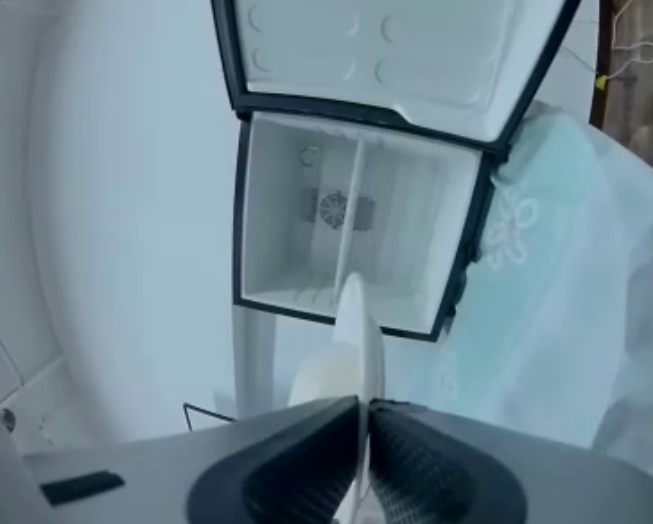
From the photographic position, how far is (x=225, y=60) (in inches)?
12.81

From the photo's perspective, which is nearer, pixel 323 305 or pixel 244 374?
pixel 323 305

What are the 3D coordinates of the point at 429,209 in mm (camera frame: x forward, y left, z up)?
(610, -244, 128)

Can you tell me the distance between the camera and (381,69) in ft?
0.994

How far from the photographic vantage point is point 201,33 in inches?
31.80

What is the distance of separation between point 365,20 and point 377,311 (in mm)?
500

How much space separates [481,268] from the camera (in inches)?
16.40

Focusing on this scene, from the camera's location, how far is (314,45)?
29.5 centimetres

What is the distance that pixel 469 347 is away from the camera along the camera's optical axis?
0.413 m

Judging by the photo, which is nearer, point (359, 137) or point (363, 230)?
point (359, 137)

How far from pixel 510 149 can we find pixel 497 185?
0.206 ft

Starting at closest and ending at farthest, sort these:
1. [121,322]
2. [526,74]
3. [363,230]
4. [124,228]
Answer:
[526,74], [363,230], [124,228], [121,322]

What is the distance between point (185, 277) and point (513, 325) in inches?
46.33

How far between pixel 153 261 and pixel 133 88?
2.421 ft

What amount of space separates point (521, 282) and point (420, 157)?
1.274ft

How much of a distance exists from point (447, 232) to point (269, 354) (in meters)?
1.095

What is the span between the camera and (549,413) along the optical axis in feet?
0.631

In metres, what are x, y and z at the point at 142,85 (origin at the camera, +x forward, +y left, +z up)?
(0.904, 0.767, 0.712)

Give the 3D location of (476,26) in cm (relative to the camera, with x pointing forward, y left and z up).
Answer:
(22.6, -16.4, 27.7)

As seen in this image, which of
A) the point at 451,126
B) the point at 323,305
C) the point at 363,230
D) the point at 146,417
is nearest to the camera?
the point at 451,126

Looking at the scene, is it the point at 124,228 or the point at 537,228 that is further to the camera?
the point at 124,228

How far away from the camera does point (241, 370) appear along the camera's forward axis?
4.194 ft

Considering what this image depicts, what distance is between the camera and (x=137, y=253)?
113.4cm
